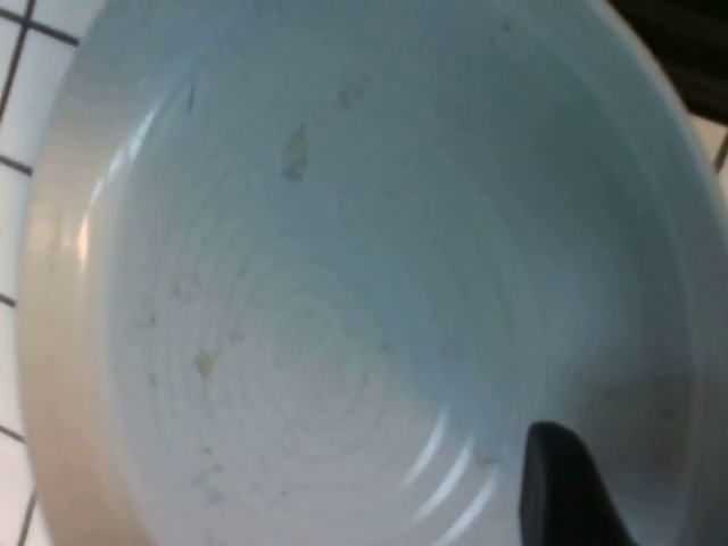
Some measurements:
Can you tell me whether the spot at 124,156 or the spot at 539,472 is closer to the camera? Answer in a sentence. Between the spot at 124,156 and the spot at 539,472, the lens is nearest to the spot at 539,472.
Find the distance between the spot at 117,436 and the camera. Answer in cm. Answer in a sentence. In camera coordinates, the spot at 117,436 has a depth of 23.3 cm.
what's the real distance the spot at 48,440 to the spot at 117,436
Answer in cm. Answer in a sentence. Measured point to point, the spot at 48,440 and the spot at 117,436 are 2.2 cm apart.
How far back from the lens is the spot at 48,440? Answer in cm. Answer in a sentence. Measured from the camera, the spot at 48,440 is 23.1 cm away.
what depth is the spot at 66,114 at
Answer in cm. Answer in a sentence. The camera sees the spot at 66,114 at a depth of 21.6 cm.
How far does the camera sit from the spot at 67,502? Answer in cm. Answer in a sentence. From the lens, the spot at 67,502 is about 23.2 cm away.
depth from camera for the spot at 124,300
Answer in cm. Answer in a sentence. Relative to the camera, the spot at 124,300 sits at a depth of 22.6 cm.
How long would a straight line from the spot at 66,114 to the spot at 124,156 be? Answer in cm. Answer in a sentence. Between the spot at 66,114 and the spot at 124,156, the distance is 2.1 cm.
